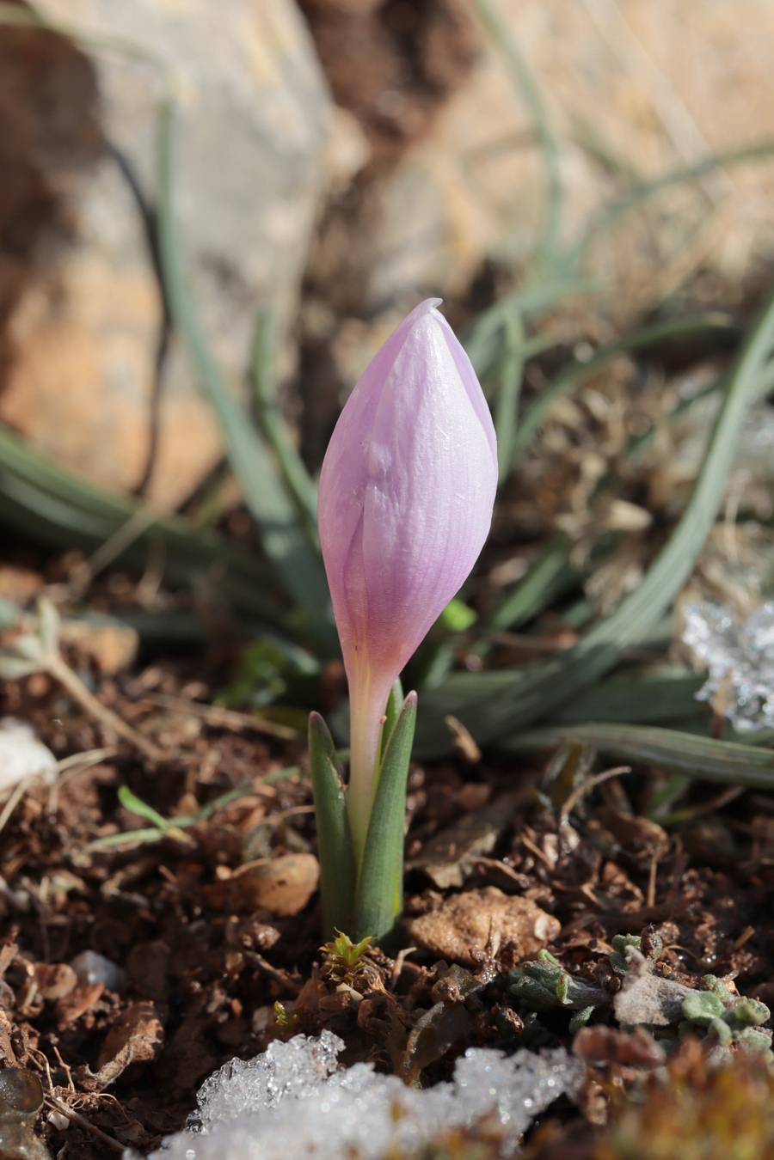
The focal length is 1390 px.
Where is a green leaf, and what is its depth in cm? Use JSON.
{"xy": [385, 834], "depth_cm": 14.9}
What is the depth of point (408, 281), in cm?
27.0
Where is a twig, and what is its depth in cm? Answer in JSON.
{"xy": [224, 717], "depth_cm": 19.8}
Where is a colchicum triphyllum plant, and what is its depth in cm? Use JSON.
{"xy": [392, 590], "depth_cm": 14.0}
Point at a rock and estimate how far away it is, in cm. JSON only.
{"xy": [482, 924], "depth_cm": 15.6}
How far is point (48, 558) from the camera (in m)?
0.25
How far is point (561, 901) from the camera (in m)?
0.17
